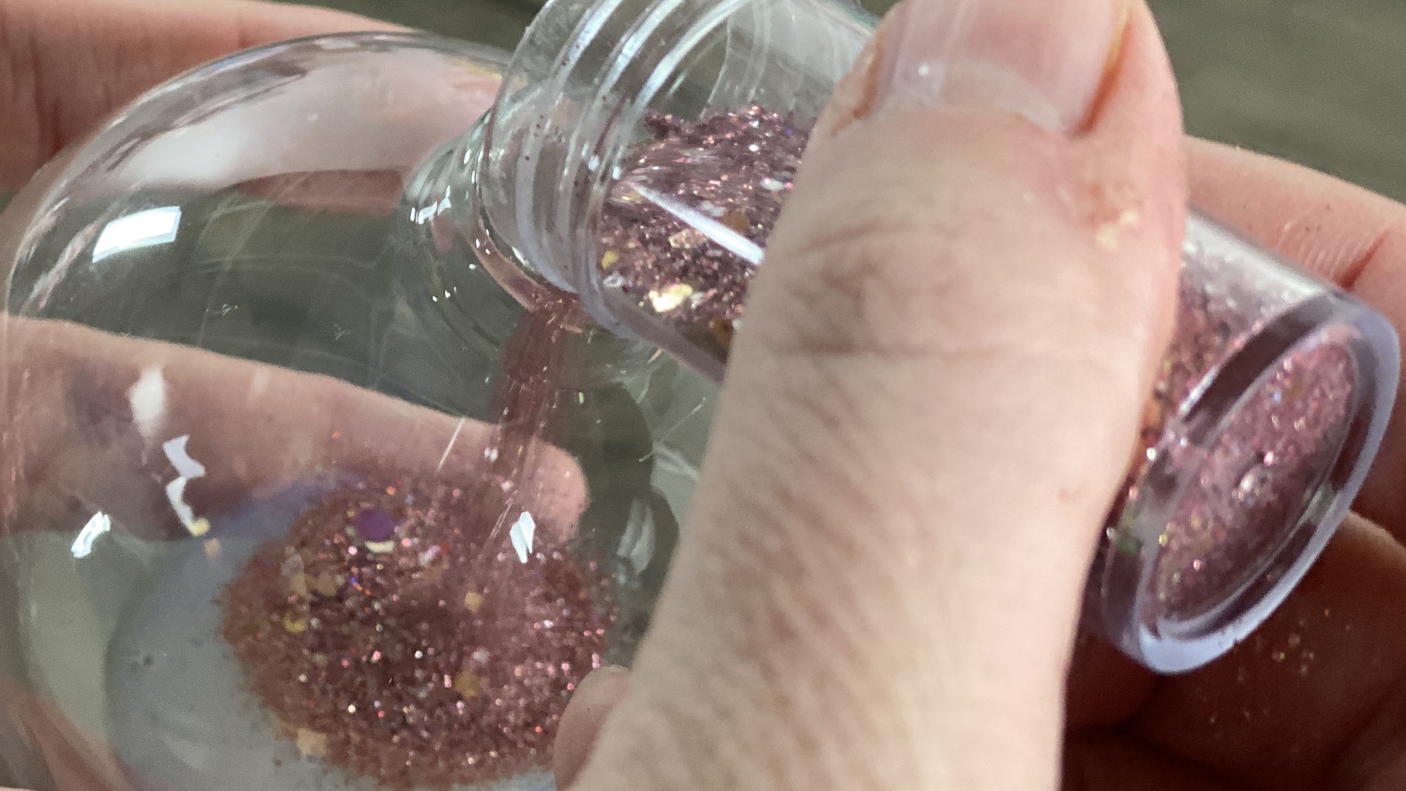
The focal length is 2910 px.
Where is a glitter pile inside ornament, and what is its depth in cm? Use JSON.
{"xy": [419, 635], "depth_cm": 27.7}
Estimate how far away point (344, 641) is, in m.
0.28
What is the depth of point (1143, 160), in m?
0.22
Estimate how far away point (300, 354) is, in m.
0.28
